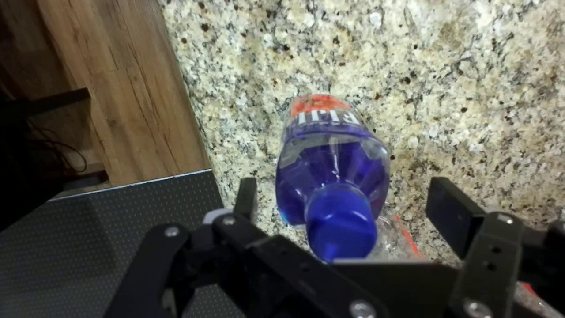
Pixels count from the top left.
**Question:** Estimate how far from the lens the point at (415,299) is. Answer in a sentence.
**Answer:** The camera is separated from the point at (415,299) by 3.2 inches.

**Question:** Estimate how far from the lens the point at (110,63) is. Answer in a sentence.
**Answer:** The camera is separated from the point at (110,63) by 44.3 inches.

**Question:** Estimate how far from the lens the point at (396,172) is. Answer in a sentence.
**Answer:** The camera is separated from the point at (396,172) by 12.5 inches.

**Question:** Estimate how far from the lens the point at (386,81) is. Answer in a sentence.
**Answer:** The camera is separated from the point at (386,81) by 11.3 inches.

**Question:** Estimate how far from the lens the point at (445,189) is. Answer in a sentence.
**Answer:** The camera is separated from the point at (445,189) by 5.7 inches.

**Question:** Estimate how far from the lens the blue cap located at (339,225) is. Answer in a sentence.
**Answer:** The camera is separated from the blue cap located at (339,225) by 5.1 inches.

